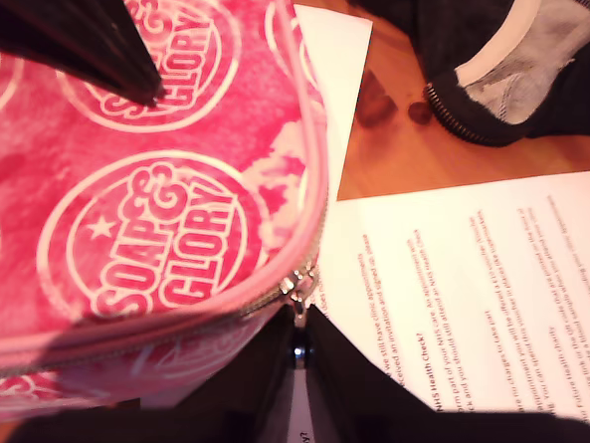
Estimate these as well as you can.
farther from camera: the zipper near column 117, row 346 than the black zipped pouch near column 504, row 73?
no
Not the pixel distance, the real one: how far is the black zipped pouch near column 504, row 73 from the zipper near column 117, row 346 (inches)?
around 9.6 inches
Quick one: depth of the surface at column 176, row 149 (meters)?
around 0.125 meters
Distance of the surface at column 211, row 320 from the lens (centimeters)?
around 10.9 centimeters
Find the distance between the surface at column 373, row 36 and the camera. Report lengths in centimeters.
around 27.4 centimeters
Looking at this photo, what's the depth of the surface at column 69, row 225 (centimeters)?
around 11.3 centimeters
